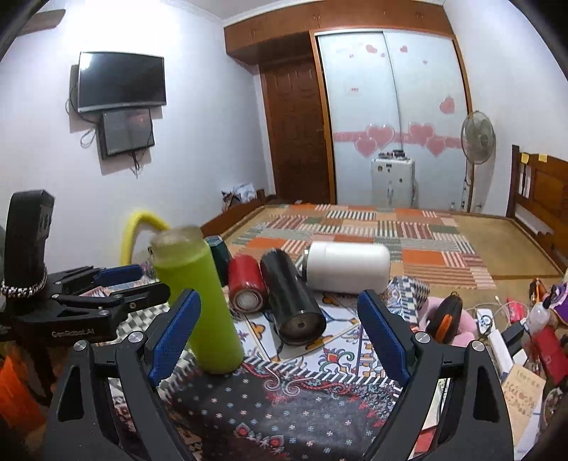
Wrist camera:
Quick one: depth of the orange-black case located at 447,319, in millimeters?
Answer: 309 millimeters
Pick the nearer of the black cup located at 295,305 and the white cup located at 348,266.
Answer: The black cup
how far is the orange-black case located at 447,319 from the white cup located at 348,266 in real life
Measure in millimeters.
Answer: 254 millimeters
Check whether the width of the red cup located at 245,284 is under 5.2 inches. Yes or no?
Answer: Yes
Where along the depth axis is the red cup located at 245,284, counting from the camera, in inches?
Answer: 12.8 inches
